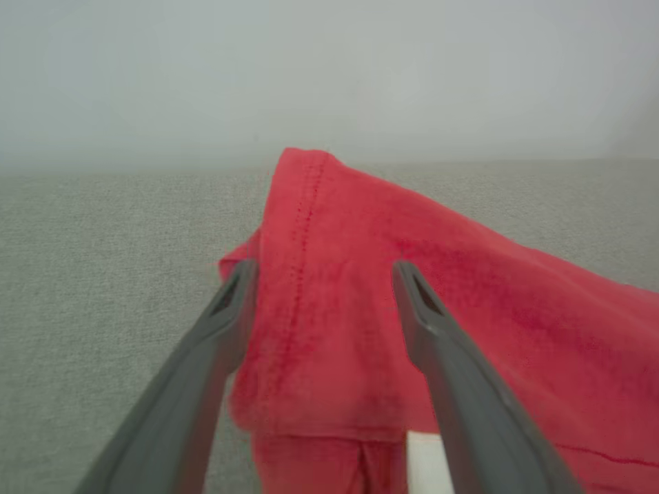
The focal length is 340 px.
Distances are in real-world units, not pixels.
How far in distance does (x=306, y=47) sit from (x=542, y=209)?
29.3cm

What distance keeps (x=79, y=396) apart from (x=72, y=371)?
0.040ft

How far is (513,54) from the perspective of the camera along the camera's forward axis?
45.4cm

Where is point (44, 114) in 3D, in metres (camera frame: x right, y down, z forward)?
(-0.300, -0.141, 0.330)

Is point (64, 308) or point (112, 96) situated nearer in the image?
point (64, 308)

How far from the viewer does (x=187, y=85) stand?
14.09 inches

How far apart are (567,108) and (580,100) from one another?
21mm

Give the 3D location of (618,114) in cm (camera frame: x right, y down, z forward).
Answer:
(51.8, -23.7, 60.1)

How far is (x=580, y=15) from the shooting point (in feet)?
1.443

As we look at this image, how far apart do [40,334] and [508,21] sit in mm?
550

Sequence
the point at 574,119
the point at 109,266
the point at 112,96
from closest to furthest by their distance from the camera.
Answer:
the point at 109,266, the point at 112,96, the point at 574,119

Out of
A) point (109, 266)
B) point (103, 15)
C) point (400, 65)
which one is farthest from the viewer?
point (400, 65)

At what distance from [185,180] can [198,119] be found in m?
0.194

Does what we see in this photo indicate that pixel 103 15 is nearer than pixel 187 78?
Yes

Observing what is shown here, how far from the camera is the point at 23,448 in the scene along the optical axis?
10.6cm

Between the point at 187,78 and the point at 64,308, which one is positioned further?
the point at 187,78

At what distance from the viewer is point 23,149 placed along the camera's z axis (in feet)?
1.134

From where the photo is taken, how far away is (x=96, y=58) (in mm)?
313

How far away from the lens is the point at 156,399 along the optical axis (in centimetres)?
6.0

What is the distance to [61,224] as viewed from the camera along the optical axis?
17.8cm

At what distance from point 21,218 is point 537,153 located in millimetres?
713

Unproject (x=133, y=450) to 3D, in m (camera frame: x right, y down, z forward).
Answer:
(-0.033, 0.034, 0.052)

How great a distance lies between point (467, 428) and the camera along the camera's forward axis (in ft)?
0.203
